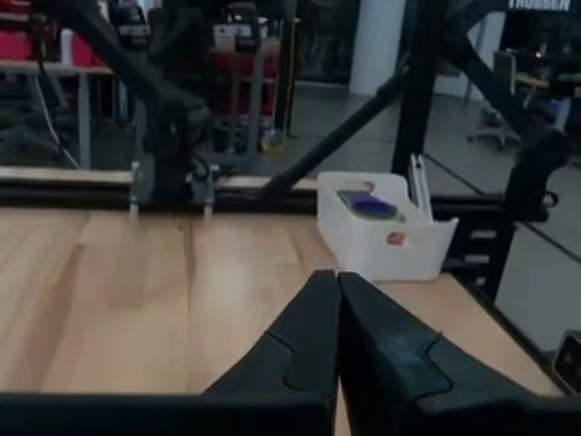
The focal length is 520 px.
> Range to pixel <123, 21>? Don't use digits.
Sixty-four centimetres
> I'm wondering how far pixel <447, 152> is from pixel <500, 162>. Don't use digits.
Forty-eight centimetres
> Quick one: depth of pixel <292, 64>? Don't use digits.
Four hundred thirty-two centimetres
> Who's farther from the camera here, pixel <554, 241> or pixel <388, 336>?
Pixel <554, 241>
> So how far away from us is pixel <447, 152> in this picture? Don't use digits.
Four hundred eighty-seven centimetres
